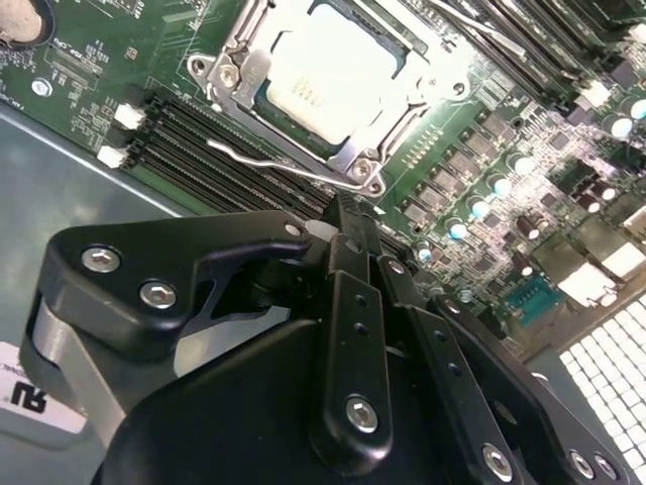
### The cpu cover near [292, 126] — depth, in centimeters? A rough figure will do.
17cm

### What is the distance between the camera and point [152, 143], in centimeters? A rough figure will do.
18cm

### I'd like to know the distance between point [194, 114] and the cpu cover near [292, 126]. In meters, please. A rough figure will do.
0.04m

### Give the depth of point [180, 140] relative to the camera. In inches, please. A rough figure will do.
7in

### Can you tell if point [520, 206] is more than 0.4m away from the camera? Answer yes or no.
no

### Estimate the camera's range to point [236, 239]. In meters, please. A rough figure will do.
0.10m

